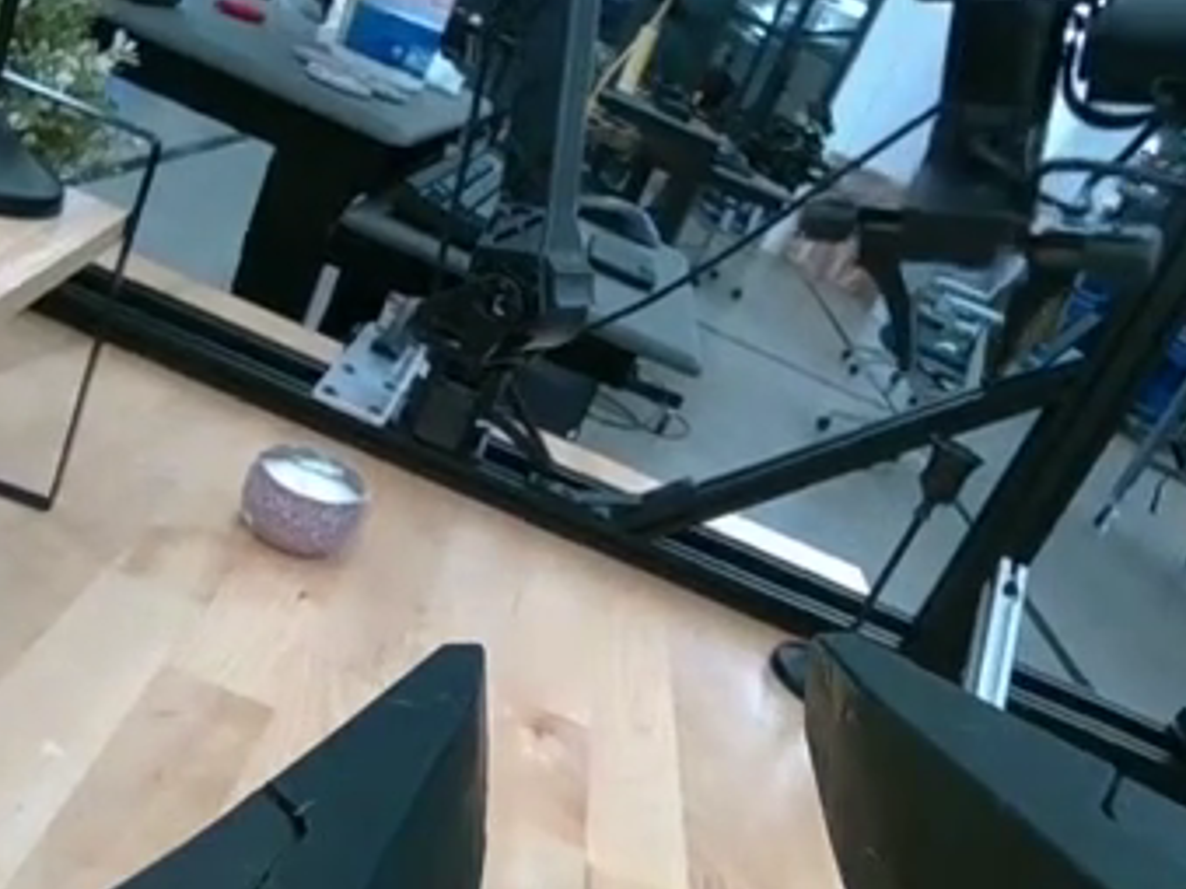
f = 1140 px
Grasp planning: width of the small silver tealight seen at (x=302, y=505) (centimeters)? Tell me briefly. Close to 5.9 centimeters.
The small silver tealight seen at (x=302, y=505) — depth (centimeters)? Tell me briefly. Somewhere near 56.2 centimeters.
